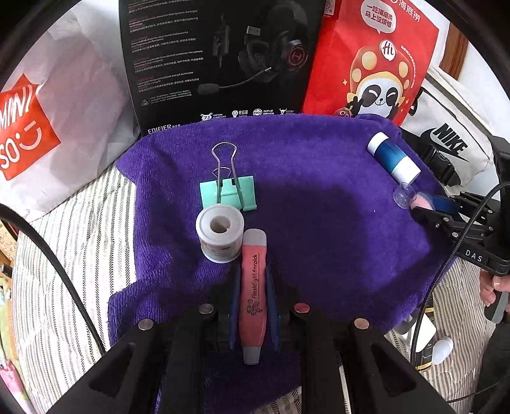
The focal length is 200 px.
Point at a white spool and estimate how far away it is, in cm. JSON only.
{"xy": [220, 235], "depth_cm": 10.9}
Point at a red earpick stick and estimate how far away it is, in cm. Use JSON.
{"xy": [253, 296], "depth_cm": 10.7}
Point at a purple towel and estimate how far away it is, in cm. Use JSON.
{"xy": [318, 207], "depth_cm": 16.2}
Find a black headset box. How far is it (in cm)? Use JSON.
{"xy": [216, 57], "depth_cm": 14.1}
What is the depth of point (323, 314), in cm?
7.1
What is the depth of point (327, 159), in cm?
19.8
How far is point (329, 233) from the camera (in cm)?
15.0
